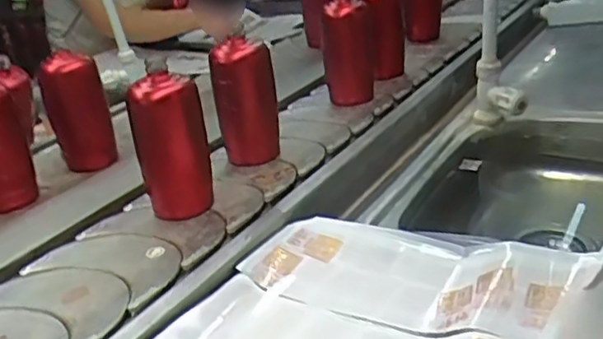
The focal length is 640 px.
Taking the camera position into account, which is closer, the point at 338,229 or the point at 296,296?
the point at 296,296

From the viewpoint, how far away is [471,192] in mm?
940

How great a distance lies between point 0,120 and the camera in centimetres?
83.7

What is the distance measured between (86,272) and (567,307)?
0.479 meters

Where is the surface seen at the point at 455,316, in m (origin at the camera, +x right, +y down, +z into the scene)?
(0.132, 0.126, 0.547)

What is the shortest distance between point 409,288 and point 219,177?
368 mm

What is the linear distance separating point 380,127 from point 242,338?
0.512 meters

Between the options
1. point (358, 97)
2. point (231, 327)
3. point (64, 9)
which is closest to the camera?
point (231, 327)

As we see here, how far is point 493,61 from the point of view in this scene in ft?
3.207

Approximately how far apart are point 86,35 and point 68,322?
1430mm

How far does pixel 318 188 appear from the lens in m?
0.824

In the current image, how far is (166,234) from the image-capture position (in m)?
0.762

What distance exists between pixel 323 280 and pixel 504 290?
7.09 inches

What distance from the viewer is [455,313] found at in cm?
55.1

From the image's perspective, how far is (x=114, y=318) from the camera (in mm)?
590

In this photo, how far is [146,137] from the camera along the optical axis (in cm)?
76.4

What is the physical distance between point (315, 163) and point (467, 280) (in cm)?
34.6

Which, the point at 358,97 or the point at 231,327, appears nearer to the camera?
the point at 231,327

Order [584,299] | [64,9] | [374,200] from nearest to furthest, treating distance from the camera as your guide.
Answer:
[584,299], [374,200], [64,9]

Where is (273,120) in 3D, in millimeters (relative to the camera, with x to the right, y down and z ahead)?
(-40, -69, 905)

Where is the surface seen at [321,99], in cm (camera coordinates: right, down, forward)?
(3.7, -12.7, 115.9)

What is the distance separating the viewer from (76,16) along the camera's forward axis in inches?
73.61
